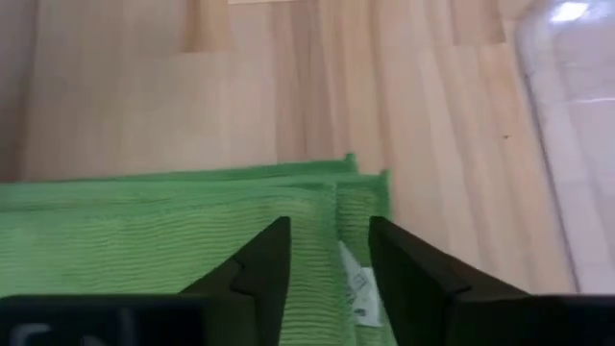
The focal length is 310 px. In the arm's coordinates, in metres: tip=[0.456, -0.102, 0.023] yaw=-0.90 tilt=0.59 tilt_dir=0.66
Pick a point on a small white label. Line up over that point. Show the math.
Small white label: at (357, 284)
Spot straight below the gripper: (330, 231)
Error right in the image ≈ 0.011 m
Error up in the image ≈ -0.022 m
Image right, in the arm's axes = (cos(yaw), sin(yaw)) = (cos(-0.90), sin(-0.90)) = (0.622, -0.783)
Image up, in the arm's axes = (-sin(yaw), cos(yaw)) = (0.783, 0.622)
Move = error right · image right + error up · image up = 0.011 · (0.622, -0.783) + (-0.022) · (0.783, 0.622) = (-0.010, -0.022) m
Goal = tip + move = (0.456, -0.102) + (-0.010, -0.022) = (0.446, -0.124) m
Distance to move = √((-0.010)² + (-0.022)²) = 0.024 m
Lined up already (within 0.02 m)? 0.024 ≥ 0.02, so no
